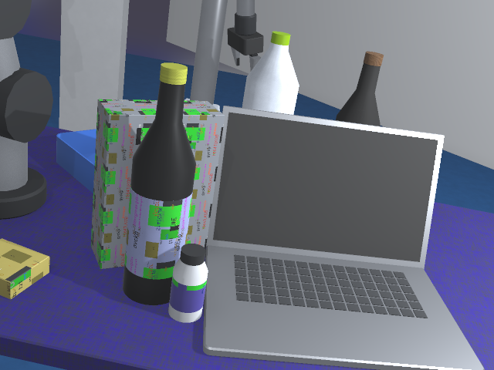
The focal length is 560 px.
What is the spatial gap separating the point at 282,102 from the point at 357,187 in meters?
0.182

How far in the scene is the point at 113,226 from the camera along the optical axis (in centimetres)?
75.3

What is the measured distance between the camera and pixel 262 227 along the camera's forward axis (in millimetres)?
859

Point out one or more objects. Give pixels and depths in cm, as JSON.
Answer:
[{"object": "laptop", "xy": [326, 247], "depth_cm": 87.2}]

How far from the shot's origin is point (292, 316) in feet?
2.377

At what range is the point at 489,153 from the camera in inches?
152.95

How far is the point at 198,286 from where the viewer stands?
26.83 inches

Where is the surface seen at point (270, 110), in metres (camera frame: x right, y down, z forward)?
(0.038, -0.120, 0.909)

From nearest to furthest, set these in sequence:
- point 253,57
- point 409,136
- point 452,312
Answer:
point 452,312, point 409,136, point 253,57

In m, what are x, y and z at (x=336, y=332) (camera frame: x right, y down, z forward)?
(0.113, 0.186, 0.708)

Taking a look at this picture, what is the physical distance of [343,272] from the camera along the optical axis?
0.842m

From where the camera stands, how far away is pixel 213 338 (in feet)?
2.176

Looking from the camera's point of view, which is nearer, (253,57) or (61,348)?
(61,348)

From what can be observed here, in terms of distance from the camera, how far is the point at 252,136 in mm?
845

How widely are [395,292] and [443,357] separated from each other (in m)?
0.133

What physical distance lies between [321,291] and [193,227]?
203 millimetres

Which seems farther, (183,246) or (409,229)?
(409,229)

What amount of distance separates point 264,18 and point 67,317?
4.756 metres
